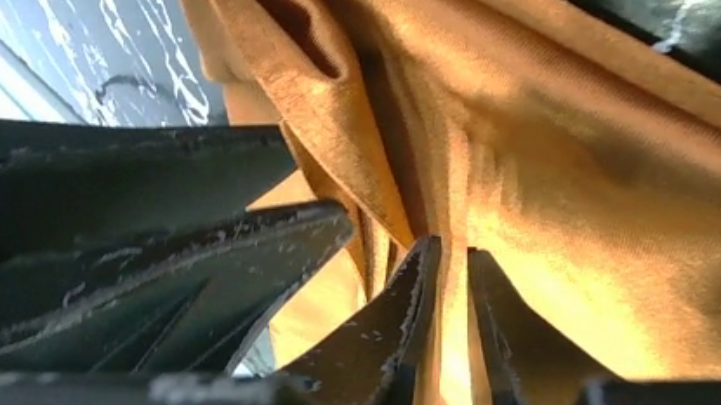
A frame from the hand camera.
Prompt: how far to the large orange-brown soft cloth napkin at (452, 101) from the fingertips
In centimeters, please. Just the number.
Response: 3.6

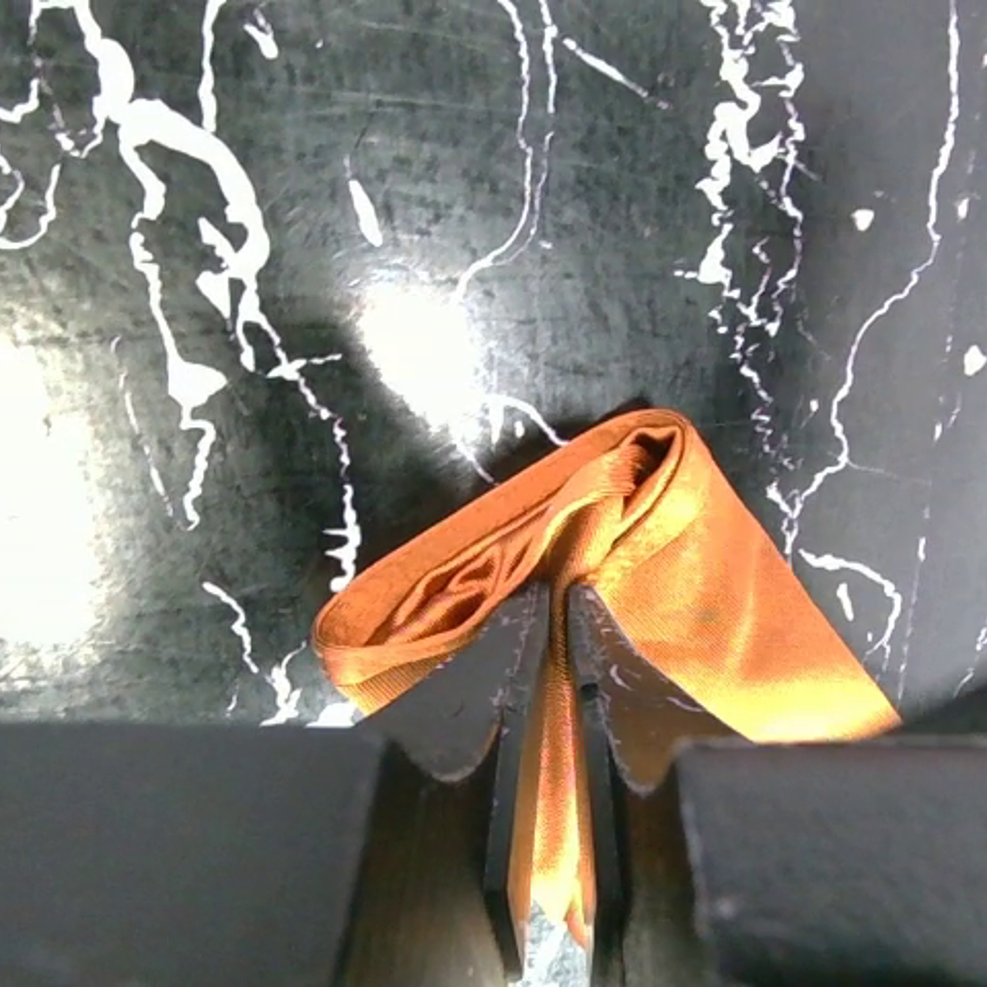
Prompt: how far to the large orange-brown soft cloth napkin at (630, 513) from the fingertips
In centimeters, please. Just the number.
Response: 2.2

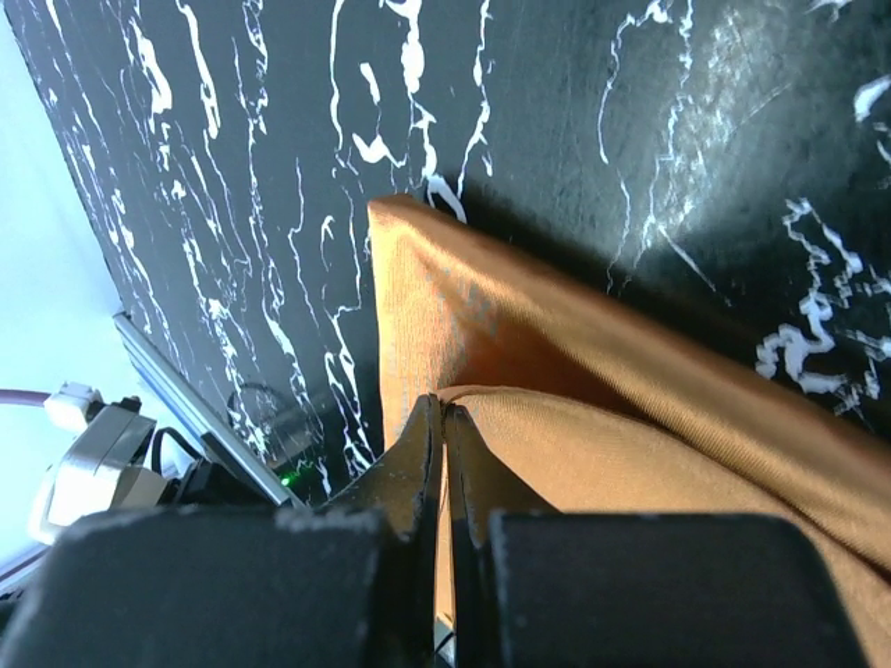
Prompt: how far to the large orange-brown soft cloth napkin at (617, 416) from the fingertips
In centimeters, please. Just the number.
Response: 4.6

